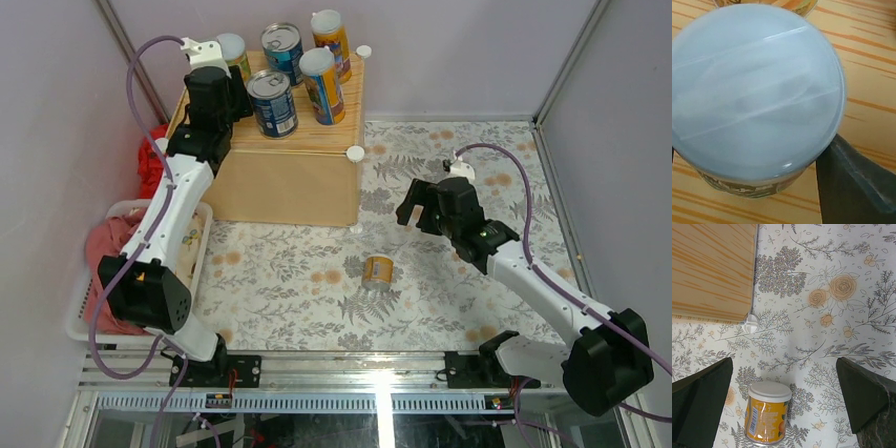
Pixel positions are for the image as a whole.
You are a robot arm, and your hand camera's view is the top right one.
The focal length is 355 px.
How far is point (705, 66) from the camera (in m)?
0.117
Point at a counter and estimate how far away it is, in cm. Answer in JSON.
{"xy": [894, 138], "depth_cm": 18.8}
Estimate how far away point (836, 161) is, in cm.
10.5
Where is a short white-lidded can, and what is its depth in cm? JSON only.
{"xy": [748, 93], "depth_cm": 11.2}
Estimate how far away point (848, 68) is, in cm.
20.3
